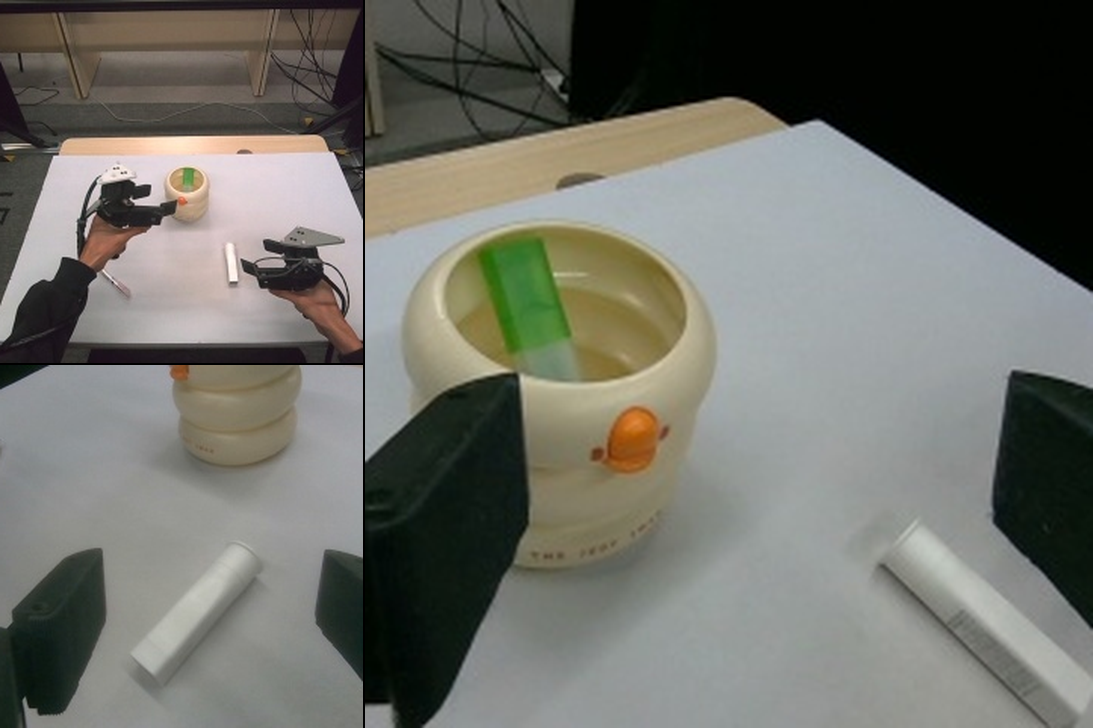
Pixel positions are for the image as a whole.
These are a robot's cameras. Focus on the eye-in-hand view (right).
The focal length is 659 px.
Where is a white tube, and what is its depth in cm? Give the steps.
Position in the image: (985, 623)
Edge pixels: (968, 646), (1010, 603)
Span in the image = sqrt((1010 - 968)^2 + (646 - 603)^2) = 60 px
Actual span: about 2.4 cm
Depth = focal length * actual span / span in the image = 659 * 2.4 / 60 = 26.4 cm
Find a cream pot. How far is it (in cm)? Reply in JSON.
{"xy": [560, 398], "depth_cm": 18.4}
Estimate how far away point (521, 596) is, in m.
0.241
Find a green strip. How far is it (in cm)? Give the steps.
Position in the image: (527, 298)
Edge pixels: (499, 323), (559, 303)
Span in the image = sqrt((559 - 499)^2 + (323 - 303)^2) = 63 px
Actual span: about 2.2 cm
Depth = focal length * actual span / span in the image = 659 * 2.2 / 63 = 23.0 cm
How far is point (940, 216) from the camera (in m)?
0.518
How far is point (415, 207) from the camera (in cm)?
41.9
